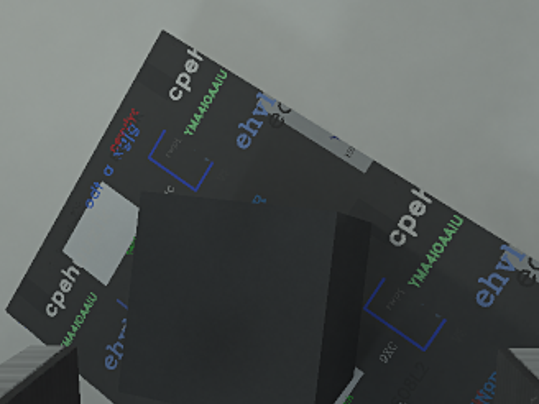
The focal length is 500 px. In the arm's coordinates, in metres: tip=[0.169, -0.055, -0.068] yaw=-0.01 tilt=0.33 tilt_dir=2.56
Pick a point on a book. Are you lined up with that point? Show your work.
Book: at (414, 348)
Going straight down, the gripper lands at: (312, 379)
Error right in the picture ≈ 0.021 m
Error up in the picture ≈ -0.002 m
Picture right, in the arm's axes = (cos(yaw), sin(yaw)) = (cos(-0.01), sin(-0.01)) = (1.000, -0.010)
Picture up, in the arm's axes = (-sin(yaw), cos(yaw)) = (0.010, 1.000)
Move = error right × picture right + error up × picture up = 0.021 × (1.000, -0.010) + (-0.002) × (0.010, 1.000) = (0.021, -0.002) m
New position = tip + move = (0.169, -0.055) + (0.021, -0.002) = (0.190, -0.057) m
Length of the move = √(0.021² + (-0.002)²) = 0.021 m
Lined up (within 0.02 m)? 0.021 ≥ 0.02, so no
